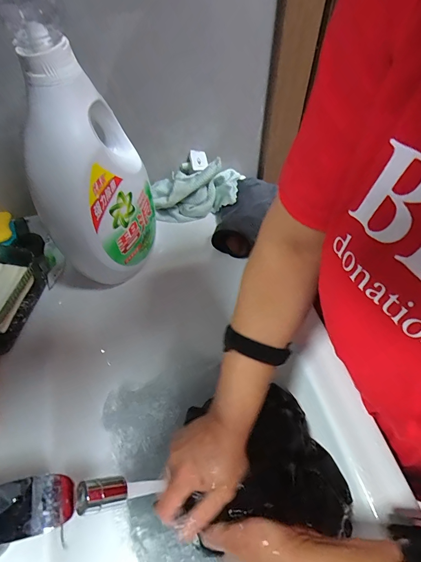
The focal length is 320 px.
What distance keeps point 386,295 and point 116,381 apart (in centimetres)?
44.2

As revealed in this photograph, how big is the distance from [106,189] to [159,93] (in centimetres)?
34.3

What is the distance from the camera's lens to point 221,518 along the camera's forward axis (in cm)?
32.4

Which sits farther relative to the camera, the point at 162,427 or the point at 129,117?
the point at 129,117

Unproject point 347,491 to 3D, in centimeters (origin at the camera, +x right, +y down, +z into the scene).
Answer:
(15.6, 24.2, 36.9)

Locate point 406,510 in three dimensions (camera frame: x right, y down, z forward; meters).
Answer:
(0.204, 0.240, 0.337)

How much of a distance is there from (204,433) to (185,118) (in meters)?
0.646

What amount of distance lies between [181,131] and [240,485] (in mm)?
687

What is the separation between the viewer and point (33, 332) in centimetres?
47.7

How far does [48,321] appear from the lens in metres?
0.491

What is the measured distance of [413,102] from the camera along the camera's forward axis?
6.41 inches

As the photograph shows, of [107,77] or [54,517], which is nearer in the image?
[54,517]

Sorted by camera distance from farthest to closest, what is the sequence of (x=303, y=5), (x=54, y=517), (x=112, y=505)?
(x=303, y=5), (x=112, y=505), (x=54, y=517)

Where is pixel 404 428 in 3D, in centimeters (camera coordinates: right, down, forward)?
(14.7, 11.2, 24.8)

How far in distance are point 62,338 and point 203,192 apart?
1.109 feet

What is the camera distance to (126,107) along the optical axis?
570 millimetres

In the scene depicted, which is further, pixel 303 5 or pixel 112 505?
pixel 303 5

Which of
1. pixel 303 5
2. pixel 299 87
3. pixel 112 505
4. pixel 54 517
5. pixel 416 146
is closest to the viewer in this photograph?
pixel 416 146

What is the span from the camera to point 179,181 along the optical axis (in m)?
0.567

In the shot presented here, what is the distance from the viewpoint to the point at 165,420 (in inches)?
18.84

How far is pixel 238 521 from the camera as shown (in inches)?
12.51

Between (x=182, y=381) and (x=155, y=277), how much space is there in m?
0.175

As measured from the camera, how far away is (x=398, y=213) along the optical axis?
7.22 inches
